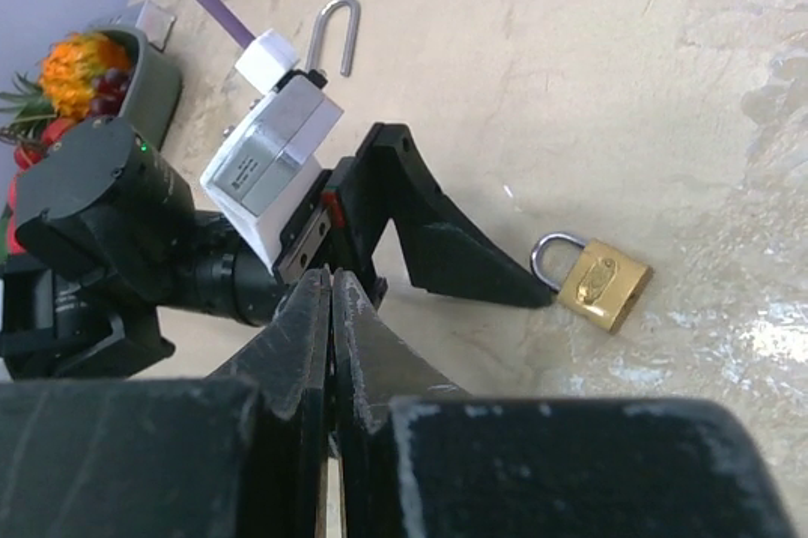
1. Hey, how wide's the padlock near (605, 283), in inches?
1.4 in
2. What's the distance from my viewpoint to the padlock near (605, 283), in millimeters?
282 mm
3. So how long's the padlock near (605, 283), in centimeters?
6.0 cm
